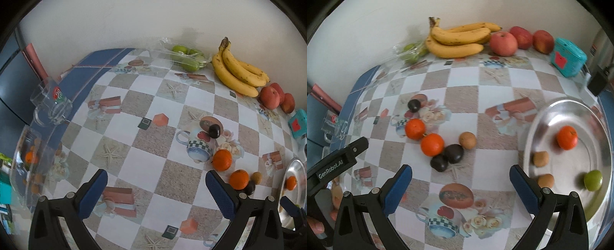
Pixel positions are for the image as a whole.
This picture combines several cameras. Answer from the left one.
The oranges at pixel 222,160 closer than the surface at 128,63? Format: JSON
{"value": true}
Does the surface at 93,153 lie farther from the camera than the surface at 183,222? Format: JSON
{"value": true}
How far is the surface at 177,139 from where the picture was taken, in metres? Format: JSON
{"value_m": 0.213}
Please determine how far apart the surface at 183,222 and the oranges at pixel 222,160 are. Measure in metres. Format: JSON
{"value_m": 0.120}
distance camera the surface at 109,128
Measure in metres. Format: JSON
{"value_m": 0.229}
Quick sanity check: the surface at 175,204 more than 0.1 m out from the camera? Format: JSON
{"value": true}
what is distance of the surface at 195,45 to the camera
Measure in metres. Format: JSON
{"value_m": 0.305}
